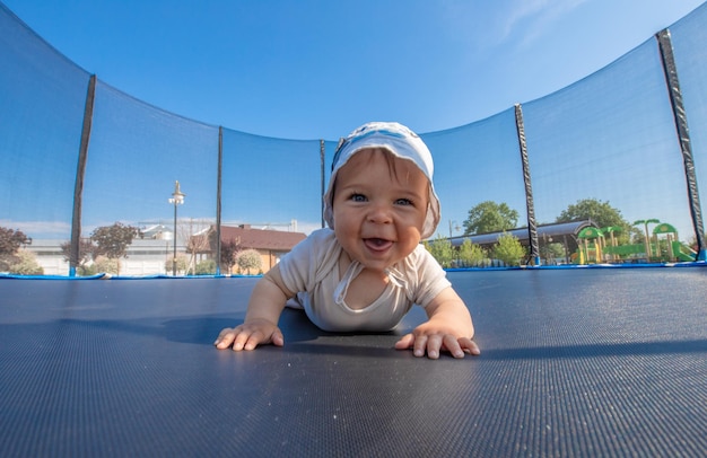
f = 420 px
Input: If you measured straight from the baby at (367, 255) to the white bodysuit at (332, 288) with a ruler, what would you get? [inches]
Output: 3.1
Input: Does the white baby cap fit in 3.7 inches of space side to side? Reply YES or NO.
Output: NO.
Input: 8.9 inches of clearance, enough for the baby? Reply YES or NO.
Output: NO.
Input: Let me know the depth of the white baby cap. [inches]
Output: 22.8
